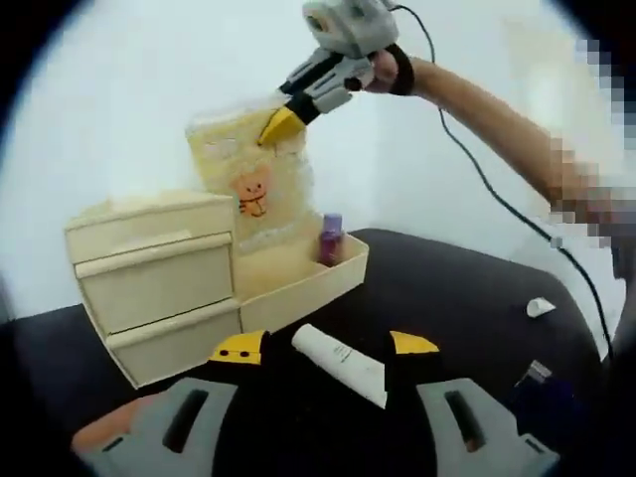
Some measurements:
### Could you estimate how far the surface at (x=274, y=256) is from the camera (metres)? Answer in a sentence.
Relative to the camera, the surface at (x=274, y=256) sits at a depth of 0.275 metres.

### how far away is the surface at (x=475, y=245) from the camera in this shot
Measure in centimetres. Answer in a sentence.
The surface at (x=475, y=245) appears at a camera distance of 50.8 centimetres.

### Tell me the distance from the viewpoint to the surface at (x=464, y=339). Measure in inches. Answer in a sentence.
Looking through the camera, the surface at (x=464, y=339) is about 7.3 inches away.

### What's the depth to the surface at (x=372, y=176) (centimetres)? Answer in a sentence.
From where the picture was taken, the surface at (x=372, y=176) is about 69.5 centimetres away.

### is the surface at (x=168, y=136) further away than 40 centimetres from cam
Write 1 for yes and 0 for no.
0

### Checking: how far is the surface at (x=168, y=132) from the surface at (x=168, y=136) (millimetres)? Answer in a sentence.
Taking depth into account, the surface at (x=168, y=132) and the surface at (x=168, y=136) are 7 millimetres apart.

